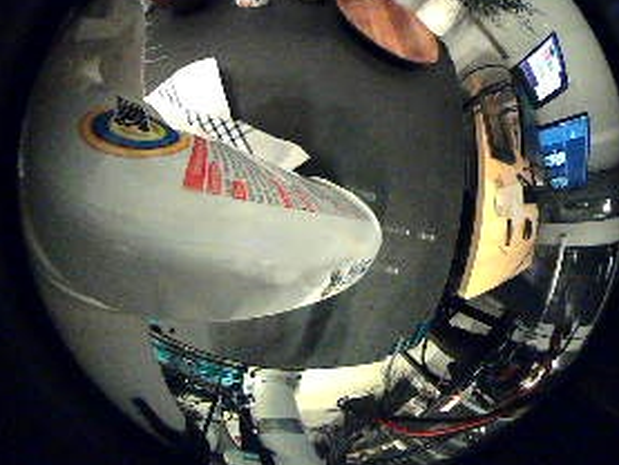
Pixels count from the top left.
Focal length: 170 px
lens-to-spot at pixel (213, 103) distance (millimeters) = 146
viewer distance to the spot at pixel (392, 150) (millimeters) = 219
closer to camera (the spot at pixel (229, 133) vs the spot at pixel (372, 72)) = spot at pixel (229, 133)
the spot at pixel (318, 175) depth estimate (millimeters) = 208
